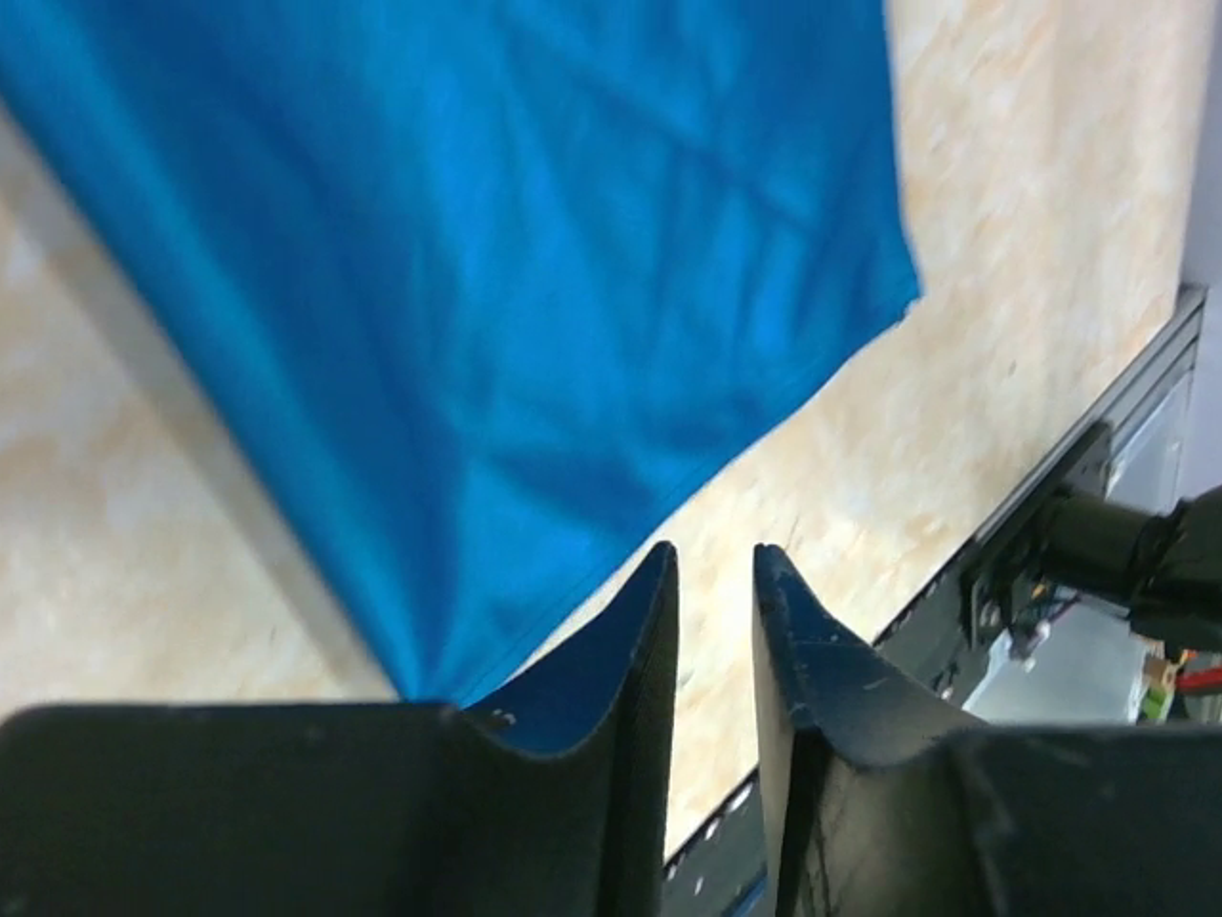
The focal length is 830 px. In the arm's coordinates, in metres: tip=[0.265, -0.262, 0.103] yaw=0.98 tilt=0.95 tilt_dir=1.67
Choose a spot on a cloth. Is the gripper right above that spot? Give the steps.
Cloth: pixel (503, 234)
Spot straight below the gripper: (455, 457)
Error right in the image ≈ 0.016 m
Error up in the image ≈ 0.054 m
Image right, in the arm's axes = (cos(yaw), sin(yaw)) = (cos(0.98), sin(0.98)) = (0.557, 0.830)
Image up, in the arm's axes = (-sin(yaw), cos(yaw)) = (-0.830, 0.557)
Move = error right · image right + error up · image up = 0.016 · (0.557, 0.830) + 0.054 · (-0.830, 0.557) = (-0.036, 0.043) m
New position = tip + move = (0.265, -0.262) + (-0.036, 0.043) = (0.229, -0.219) m
Distance to move = √((-0.036)² + 0.043²) = 0.056 m
Lined up (within 0.02 m)? 0.056 ≥ 0.02, so no
